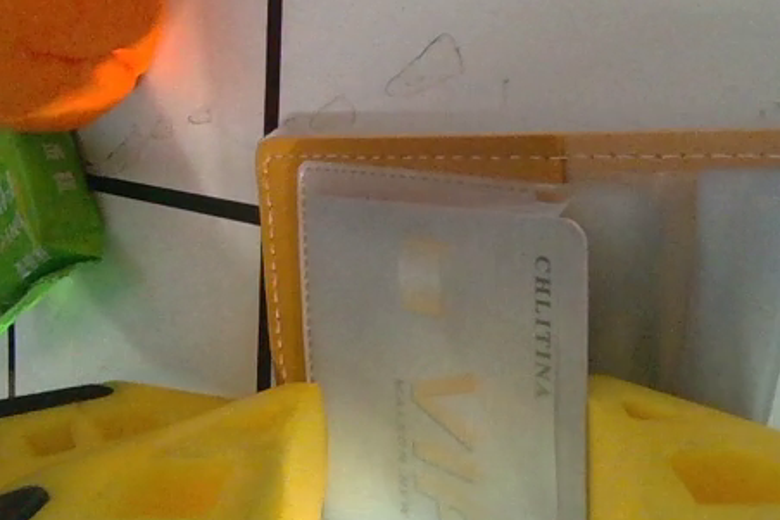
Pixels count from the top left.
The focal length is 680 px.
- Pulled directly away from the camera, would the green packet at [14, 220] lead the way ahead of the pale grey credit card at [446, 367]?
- yes
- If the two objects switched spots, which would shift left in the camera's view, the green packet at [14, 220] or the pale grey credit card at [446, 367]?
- the pale grey credit card
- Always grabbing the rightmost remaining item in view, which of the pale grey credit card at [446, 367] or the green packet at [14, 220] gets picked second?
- the green packet
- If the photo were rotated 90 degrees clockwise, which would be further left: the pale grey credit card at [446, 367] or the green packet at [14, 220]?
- the pale grey credit card
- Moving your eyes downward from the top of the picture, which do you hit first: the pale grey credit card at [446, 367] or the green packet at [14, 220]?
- the green packet
